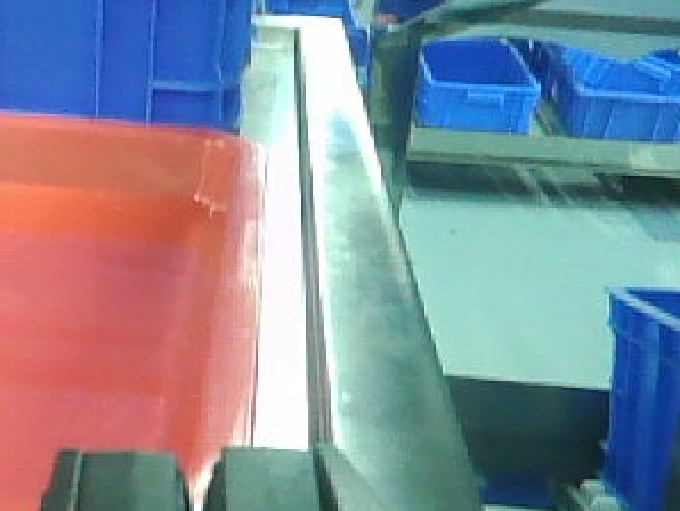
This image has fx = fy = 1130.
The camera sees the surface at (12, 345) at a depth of 14 inches.
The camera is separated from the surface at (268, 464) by 4 inches.
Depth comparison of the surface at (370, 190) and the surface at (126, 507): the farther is the surface at (370, 190).
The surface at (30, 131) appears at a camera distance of 20 inches.
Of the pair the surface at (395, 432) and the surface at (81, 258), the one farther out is the surface at (81, 258).
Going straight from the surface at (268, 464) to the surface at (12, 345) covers 11 inches.
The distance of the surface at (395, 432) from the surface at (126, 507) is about 8 inches.
